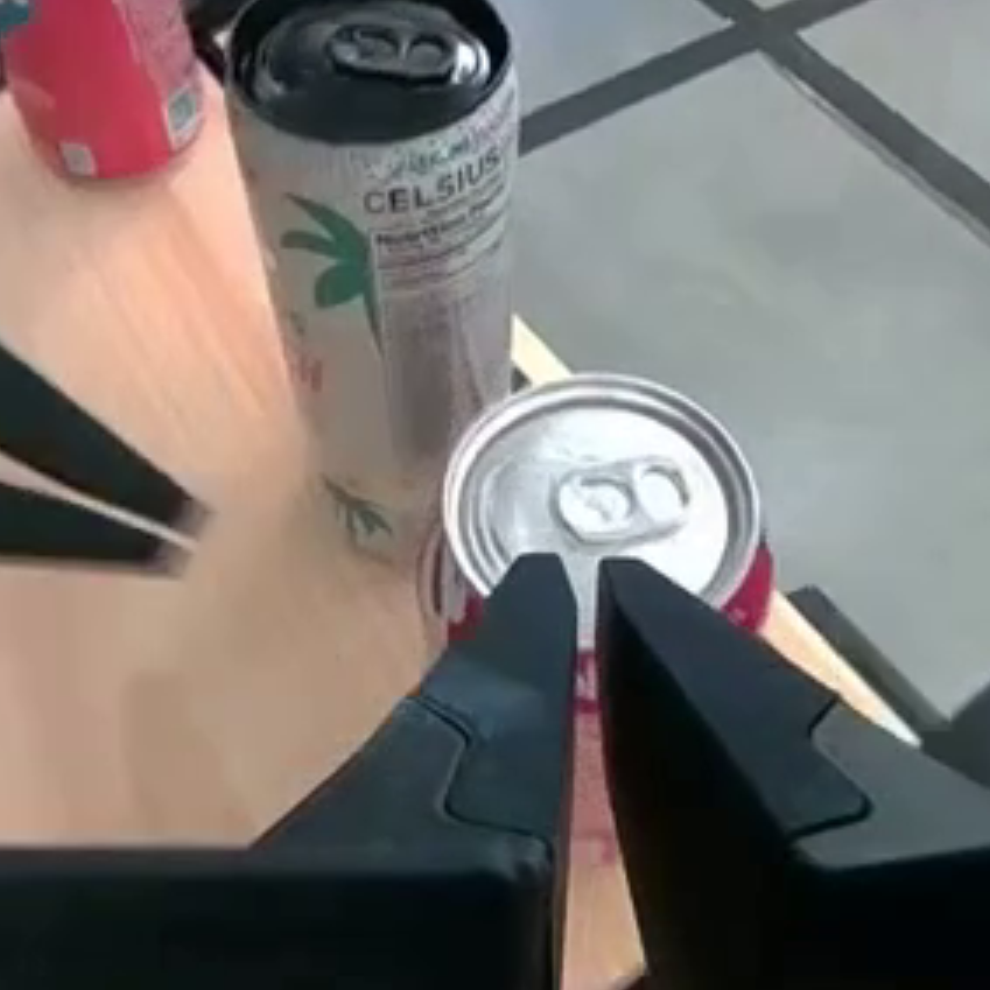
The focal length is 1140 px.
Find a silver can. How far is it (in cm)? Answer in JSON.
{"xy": [369, 78], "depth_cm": 20.8}
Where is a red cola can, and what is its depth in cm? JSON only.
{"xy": [599, 470], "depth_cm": 19.6}
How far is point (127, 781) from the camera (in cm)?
28.9
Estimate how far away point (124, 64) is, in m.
0.37
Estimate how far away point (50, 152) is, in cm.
40.4
